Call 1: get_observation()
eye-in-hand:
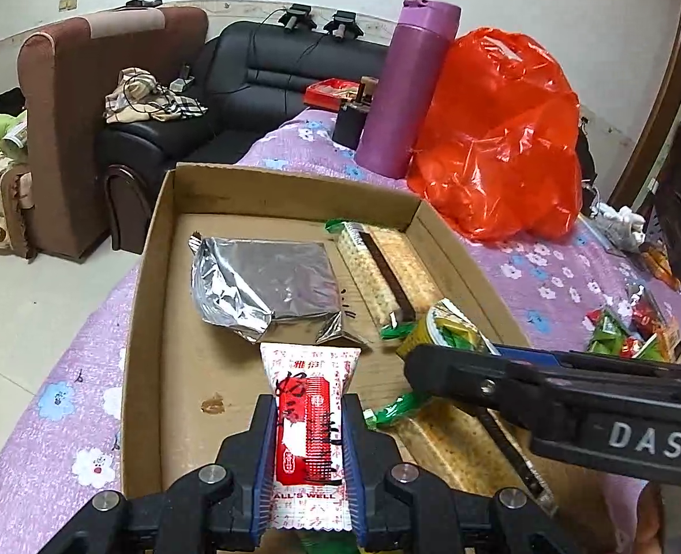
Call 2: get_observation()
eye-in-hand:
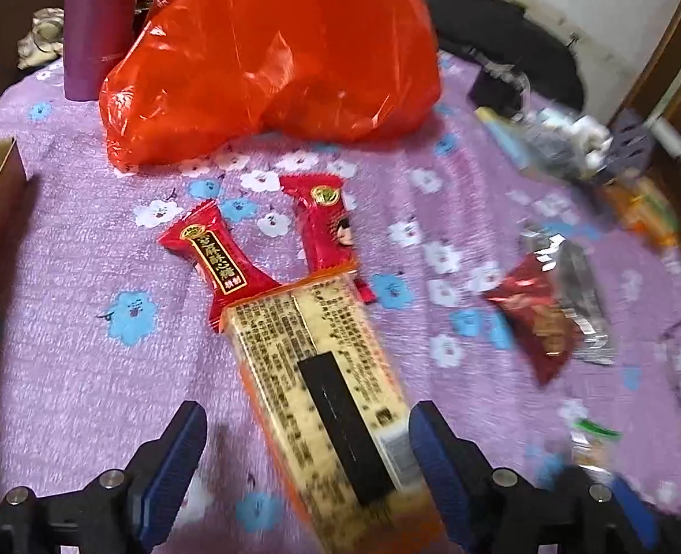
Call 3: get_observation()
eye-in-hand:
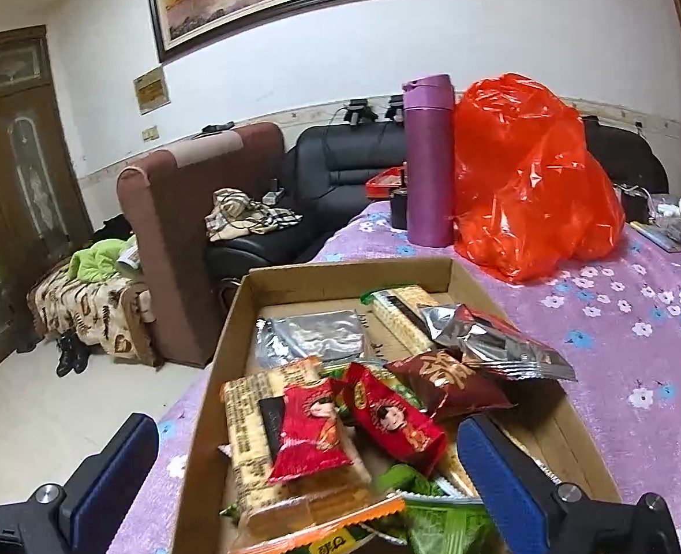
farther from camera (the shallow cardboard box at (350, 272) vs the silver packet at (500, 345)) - The shallow cardboard box
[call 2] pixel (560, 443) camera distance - 16.0 centimeters
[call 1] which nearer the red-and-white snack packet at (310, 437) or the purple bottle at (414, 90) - The red-and-white snack packet
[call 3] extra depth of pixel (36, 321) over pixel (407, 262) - 139.7 centimeters
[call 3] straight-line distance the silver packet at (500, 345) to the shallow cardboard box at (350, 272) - 18.3 centimeters
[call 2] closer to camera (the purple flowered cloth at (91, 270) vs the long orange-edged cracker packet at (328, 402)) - The long orange-edged cracker packet
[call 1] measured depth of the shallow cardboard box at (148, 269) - 15.6 centimeters
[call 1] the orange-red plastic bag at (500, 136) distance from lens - 33.3 centimeters
